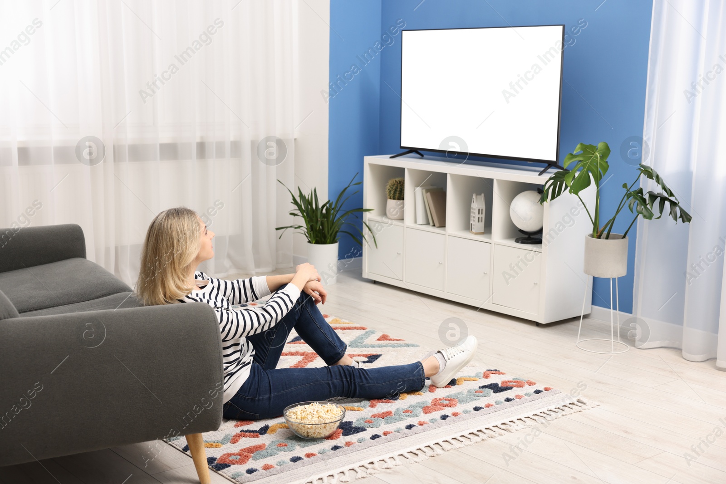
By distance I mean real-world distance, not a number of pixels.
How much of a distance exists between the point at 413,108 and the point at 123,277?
6.70ft

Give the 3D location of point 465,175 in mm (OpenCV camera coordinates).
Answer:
(584, -378, 4113)

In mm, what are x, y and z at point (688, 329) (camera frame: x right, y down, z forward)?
(1479, 396, 3279)

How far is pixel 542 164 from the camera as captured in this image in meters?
4.00

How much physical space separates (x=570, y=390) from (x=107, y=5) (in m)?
3.22

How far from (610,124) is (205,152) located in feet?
8.07

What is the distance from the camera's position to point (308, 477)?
2.15 metres

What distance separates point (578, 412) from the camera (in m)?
2.67

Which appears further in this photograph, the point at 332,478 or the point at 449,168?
the point at 449,168

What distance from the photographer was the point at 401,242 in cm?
446

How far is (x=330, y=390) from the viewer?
8.30 feet

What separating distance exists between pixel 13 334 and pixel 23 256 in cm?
151

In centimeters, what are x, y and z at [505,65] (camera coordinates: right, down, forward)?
(77, -96, 390)

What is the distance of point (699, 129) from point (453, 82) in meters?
1.45

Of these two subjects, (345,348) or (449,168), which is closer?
(345,348)

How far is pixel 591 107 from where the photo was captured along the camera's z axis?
12.5 feet

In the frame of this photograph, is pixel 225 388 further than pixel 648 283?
No

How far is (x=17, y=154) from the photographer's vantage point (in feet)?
12.9

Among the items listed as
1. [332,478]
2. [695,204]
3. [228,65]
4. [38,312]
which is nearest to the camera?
[332,478]

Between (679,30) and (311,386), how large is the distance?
2249 millimetres

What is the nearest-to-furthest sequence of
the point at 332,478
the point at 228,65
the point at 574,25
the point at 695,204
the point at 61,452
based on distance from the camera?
the point at 61,452, the point at 332,478, the point at 695,204, the point at 574,25, the point at 228,65

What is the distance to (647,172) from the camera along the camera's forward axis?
3.22m

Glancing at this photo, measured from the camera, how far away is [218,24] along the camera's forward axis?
14.8 ft
